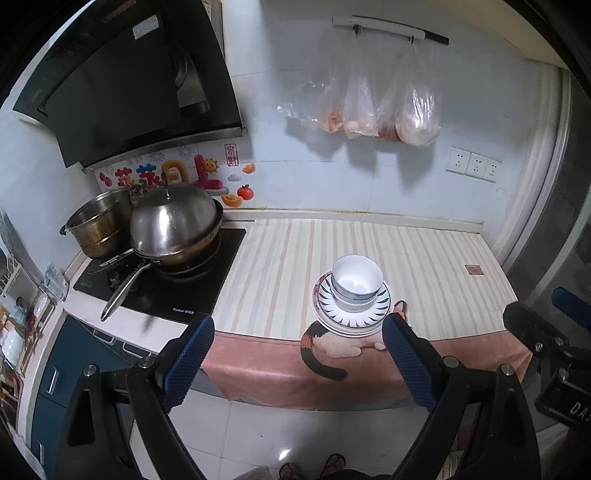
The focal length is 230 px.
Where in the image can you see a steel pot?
(100, 221)

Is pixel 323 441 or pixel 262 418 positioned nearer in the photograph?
pixel 323 441

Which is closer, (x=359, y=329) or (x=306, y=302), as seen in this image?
(x=359, y=329)

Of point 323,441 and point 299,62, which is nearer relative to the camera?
point 299,62

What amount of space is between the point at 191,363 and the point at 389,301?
50.3 centimetres

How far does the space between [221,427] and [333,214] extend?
1.165 m

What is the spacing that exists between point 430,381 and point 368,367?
429 mm

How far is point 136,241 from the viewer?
0.492m

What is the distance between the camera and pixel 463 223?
2.441 feet

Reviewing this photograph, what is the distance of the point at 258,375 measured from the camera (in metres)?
0.425

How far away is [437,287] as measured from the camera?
574 mm

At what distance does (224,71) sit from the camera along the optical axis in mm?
382

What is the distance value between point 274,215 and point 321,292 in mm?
388

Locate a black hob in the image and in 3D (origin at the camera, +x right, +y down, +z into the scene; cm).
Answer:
[177,291], at (-34.4, 12.2, 58.2)

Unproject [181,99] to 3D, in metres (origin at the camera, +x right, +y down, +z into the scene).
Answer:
(-0.328, -0.424, 0.474)

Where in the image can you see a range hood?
(122, 85)

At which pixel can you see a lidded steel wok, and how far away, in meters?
(174, 225), 0.504 meters

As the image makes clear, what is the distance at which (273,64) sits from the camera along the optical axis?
0.470 m

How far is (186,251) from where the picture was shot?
0.523 meters

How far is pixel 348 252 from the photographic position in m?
0.696

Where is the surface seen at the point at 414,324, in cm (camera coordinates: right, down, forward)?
(29.7, 18.9, 49.3)
